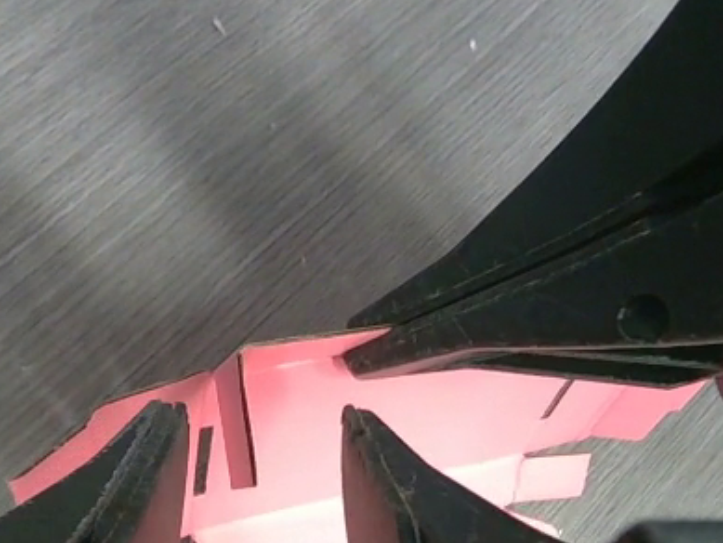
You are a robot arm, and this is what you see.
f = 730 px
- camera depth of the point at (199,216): 25.0 cm.
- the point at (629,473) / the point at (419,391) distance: 16.5 cm.
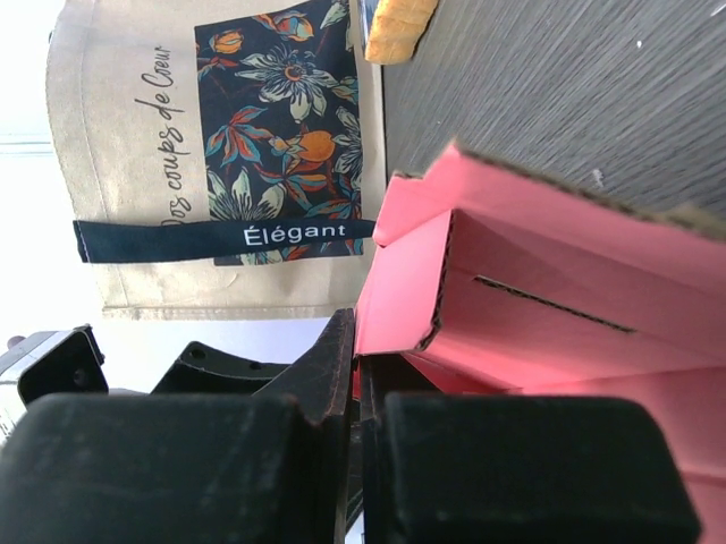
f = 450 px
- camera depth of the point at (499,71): 18.5 cm.
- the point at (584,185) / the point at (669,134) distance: 3.3 cm.
